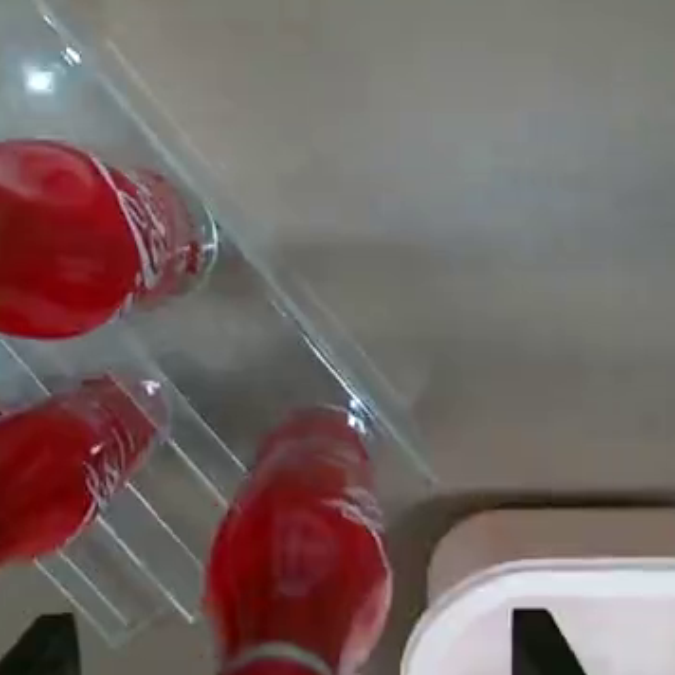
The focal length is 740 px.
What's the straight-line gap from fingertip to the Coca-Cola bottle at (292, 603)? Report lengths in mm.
3 mm

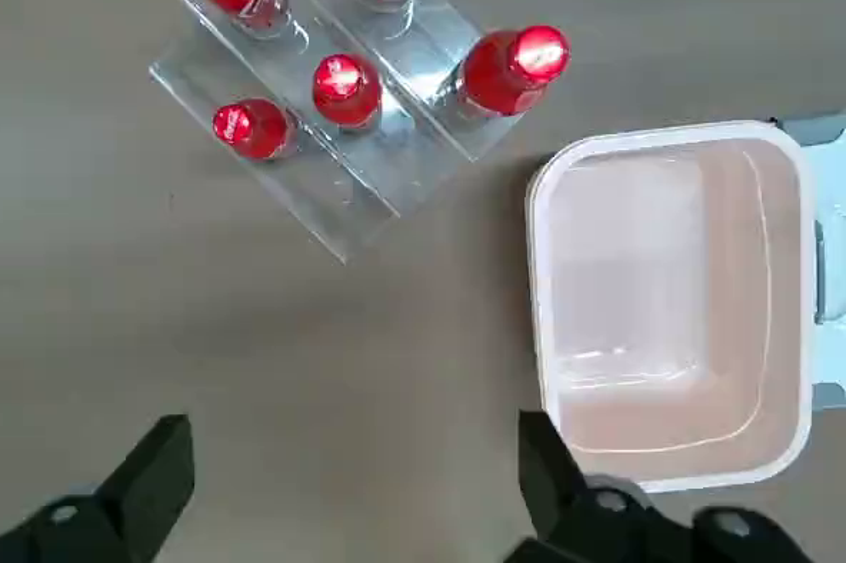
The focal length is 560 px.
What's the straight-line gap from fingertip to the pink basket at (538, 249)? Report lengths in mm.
344 mm

